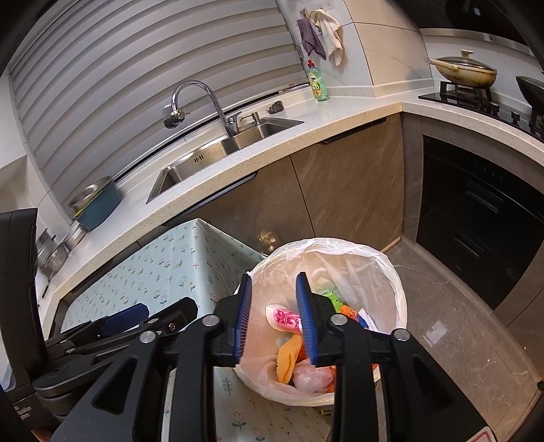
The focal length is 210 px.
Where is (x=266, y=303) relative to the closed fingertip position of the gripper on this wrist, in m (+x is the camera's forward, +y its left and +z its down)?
(0.232, 0.014, 0.097)

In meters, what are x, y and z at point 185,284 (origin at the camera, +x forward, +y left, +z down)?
(0.335, 0.152, 0.096)

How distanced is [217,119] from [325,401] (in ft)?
3.738

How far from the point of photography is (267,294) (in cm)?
35.9

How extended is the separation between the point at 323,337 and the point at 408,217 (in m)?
1.071

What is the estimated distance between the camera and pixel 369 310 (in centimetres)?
33.6

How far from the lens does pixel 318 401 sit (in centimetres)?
16.0

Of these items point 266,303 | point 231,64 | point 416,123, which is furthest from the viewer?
point 231,64

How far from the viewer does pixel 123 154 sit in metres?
0.850

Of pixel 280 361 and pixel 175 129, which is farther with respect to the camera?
pixel 175 129

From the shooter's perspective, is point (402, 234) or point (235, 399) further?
point (402, 234)

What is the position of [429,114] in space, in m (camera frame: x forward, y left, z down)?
(0.478, -0.521, -0.382)

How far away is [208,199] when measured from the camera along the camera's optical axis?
1.737 ft

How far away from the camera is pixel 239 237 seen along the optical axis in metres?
0.641

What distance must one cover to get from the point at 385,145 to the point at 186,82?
0.801 metres

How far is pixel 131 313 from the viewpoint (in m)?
0.154

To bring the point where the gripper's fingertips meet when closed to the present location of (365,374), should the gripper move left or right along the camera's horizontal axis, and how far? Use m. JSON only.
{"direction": "right", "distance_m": 0.027}

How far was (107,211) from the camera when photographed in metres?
0.722

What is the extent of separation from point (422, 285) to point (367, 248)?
83.8cm

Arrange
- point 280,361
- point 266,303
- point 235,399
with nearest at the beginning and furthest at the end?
1. point 235,399
2. point 280,361
3. point 266,303

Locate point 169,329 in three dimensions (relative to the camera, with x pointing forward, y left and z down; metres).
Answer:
(0.105, 0.062, 0.060)

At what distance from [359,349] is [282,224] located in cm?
61.9

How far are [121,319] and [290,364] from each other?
0.241 meters

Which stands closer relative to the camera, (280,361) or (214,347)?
(214,347)

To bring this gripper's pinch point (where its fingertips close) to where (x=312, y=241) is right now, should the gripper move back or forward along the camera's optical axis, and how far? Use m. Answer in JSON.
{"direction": "forward", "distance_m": 0.198}

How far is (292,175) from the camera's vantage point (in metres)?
0.597

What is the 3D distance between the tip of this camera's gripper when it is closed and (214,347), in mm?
66
